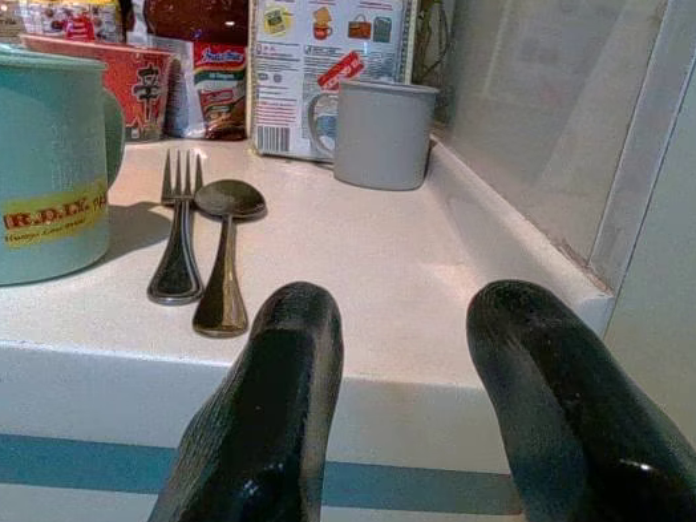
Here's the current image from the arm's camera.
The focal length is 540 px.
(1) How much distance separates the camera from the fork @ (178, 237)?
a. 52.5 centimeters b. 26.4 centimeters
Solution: b
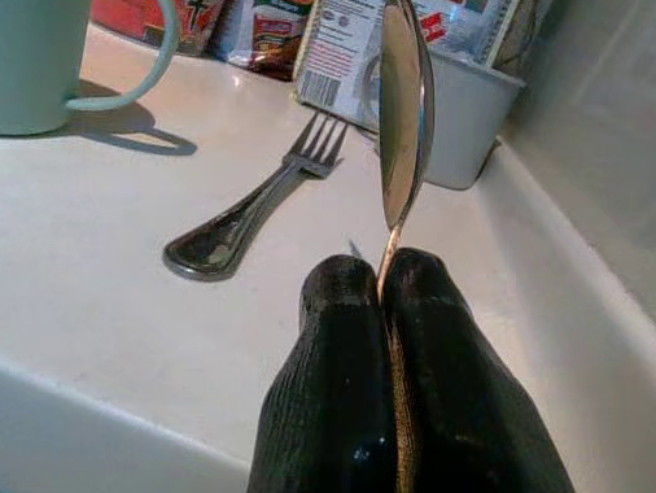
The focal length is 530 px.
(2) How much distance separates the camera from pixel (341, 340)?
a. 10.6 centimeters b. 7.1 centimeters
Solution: b
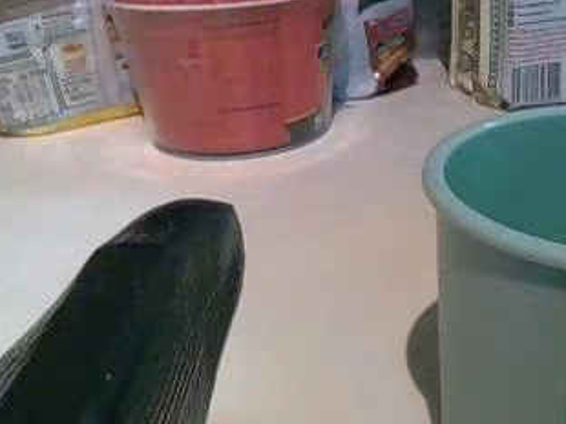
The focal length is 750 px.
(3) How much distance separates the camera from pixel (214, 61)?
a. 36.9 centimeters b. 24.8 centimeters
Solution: a
